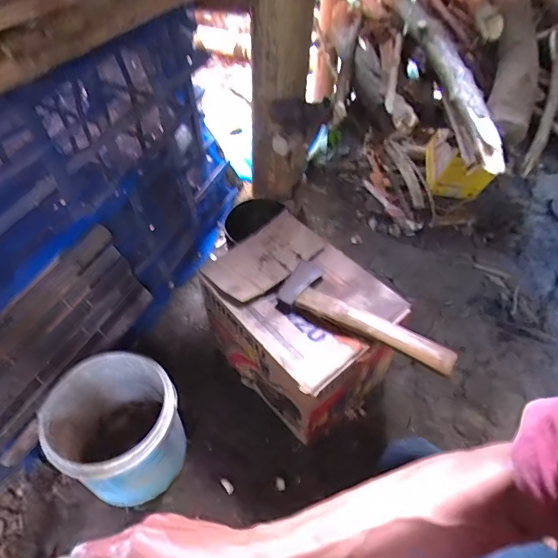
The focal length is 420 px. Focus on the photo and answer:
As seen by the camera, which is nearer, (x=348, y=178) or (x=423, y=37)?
(x=423, y=37)

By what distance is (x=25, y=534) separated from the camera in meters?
0.700

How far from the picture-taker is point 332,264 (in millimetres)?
696

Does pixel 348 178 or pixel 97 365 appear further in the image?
pixel 348 178

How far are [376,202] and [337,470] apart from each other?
2.303ft

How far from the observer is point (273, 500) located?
0.709m

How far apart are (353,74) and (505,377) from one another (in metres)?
0.651

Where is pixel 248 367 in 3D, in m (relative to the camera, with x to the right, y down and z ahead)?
(-0.052, 0.152, 0.730)

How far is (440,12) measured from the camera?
0.874m

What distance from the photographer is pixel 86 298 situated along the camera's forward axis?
70.3 centimetres

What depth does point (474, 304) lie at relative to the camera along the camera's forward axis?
3.139 ft

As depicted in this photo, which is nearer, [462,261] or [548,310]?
[548,310]

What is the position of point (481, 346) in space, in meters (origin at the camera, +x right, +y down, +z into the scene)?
(0.420, 0.141, 0.878)

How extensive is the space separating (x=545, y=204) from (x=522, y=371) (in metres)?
0.574

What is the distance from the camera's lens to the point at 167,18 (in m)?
0.747

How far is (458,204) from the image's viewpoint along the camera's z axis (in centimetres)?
116.9

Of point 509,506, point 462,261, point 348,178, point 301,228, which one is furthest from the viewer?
point 348,178

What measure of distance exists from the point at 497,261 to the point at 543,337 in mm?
221

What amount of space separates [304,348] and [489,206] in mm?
797

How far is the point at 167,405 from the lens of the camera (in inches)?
24.49

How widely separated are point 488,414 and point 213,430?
1.673ft

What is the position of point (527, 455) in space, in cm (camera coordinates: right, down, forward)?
(17.1, 12.1, 29.2)

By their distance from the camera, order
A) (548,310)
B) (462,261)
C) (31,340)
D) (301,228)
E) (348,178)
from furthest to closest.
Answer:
(348,178)
(462,261)
(548,310)
(301,228)
(31,340)
